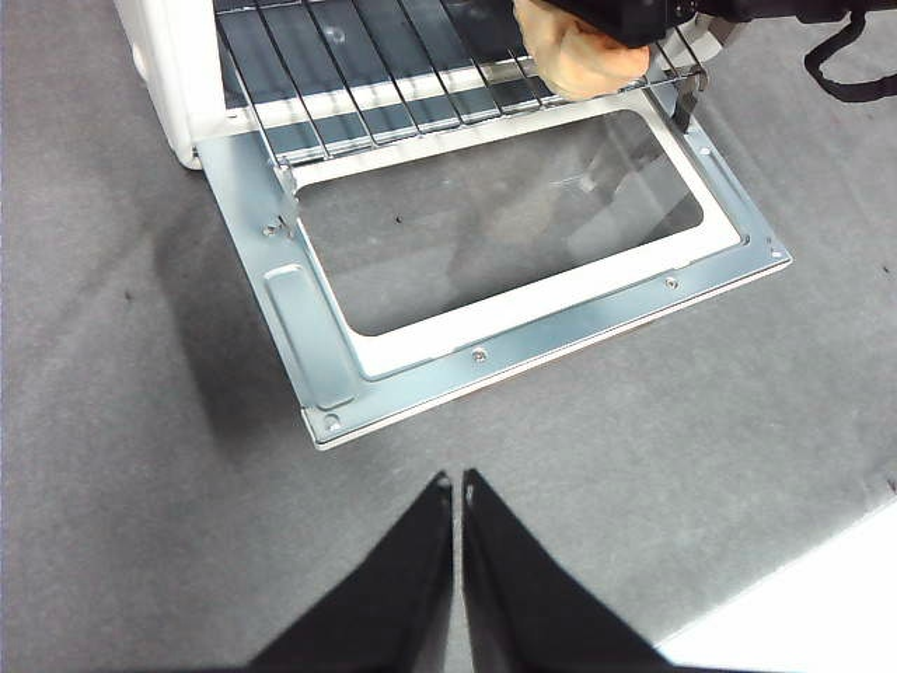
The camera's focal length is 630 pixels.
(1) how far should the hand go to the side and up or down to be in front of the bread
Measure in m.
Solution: I'd say 0.058 m right and 0.087 m up.
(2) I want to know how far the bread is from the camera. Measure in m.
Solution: 0.298 m from the camera.
